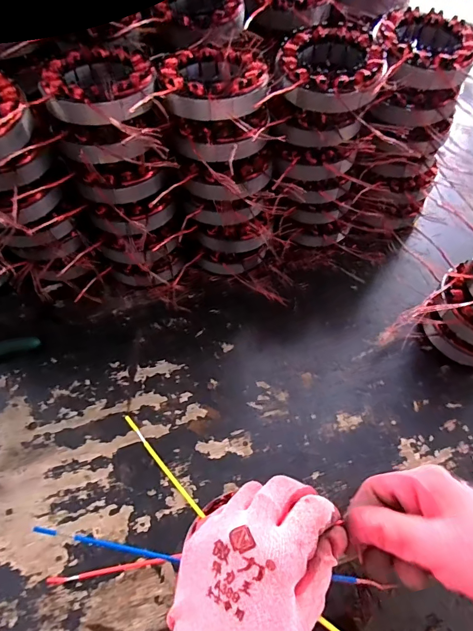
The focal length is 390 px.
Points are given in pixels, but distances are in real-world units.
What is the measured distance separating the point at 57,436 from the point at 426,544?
11.11 inches

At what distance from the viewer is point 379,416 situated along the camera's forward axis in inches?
13.63

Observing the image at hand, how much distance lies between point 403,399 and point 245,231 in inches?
8.50

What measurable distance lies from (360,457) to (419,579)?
0.10m

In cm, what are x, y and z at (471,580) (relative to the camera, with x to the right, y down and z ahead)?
(12.8, 14.5, 21.3)

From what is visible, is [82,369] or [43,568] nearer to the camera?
[43,568]

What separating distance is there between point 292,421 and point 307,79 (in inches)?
11.00

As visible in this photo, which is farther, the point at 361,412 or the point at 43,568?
the point at 361,412

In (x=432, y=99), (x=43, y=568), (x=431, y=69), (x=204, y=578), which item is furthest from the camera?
(x=432, y=99)

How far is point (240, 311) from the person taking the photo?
407 mm

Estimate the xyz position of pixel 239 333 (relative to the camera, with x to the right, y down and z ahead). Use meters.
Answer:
(0.003, 0.019, 0.393)

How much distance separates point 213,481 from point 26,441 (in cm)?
16.0

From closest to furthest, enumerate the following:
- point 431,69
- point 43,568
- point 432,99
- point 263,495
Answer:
point 263,495
point 43,568
point 431,69
point 432,99

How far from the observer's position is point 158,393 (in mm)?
354

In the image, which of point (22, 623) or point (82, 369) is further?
point (82, 369)

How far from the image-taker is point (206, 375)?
0.36m

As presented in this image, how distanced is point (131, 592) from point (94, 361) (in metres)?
0.19

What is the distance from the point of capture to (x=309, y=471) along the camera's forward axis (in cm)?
31.8

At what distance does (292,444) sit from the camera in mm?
330

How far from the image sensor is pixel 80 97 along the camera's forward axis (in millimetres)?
279

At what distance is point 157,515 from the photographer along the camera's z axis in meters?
0.30

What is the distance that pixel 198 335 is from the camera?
388 millimetres

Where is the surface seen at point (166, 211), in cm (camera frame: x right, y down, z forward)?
(-6.7, -9.9, 37.3)
